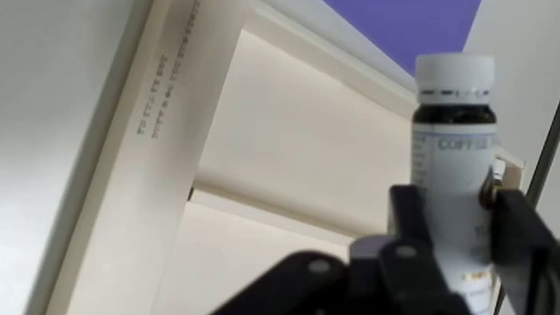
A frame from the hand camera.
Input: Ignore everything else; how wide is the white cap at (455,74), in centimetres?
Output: 1.4 centimetres
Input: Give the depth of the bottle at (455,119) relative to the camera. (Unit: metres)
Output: 0.162 metres
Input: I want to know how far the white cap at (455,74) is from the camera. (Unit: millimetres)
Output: 163 millimetres
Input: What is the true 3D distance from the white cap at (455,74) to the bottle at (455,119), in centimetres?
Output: 1.2 centimetres
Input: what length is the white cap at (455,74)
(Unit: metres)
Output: 0.021 metres
